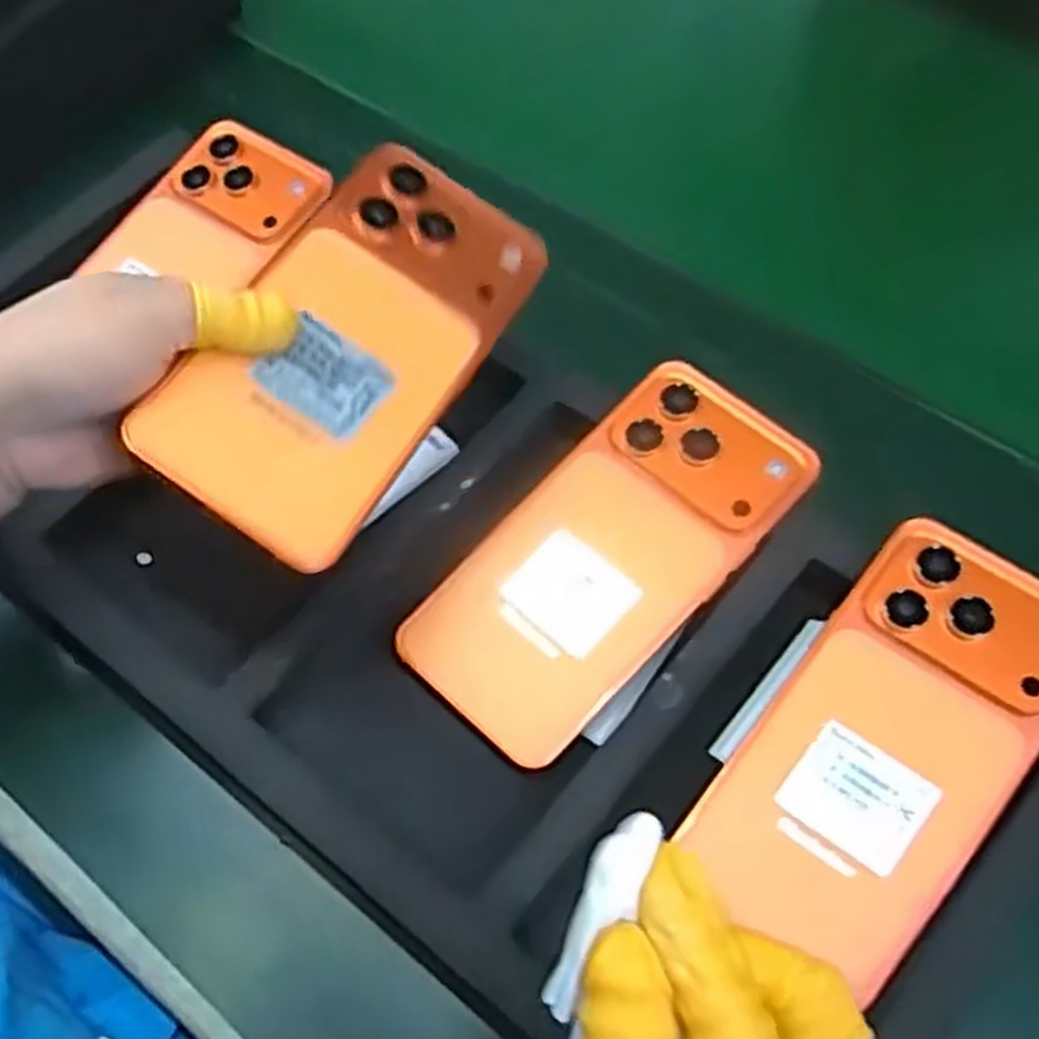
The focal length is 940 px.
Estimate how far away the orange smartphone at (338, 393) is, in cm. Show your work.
Opposite edges: (457, 183), (214, 515)
Real size across the view ≈ 13.8 cm
Apparent size = √((457 - 214)² + (515 - 183)²) = 411 px
Depth = focal length × real size / apparent size = 940 × 13.8 / 411 = 31.6 cm
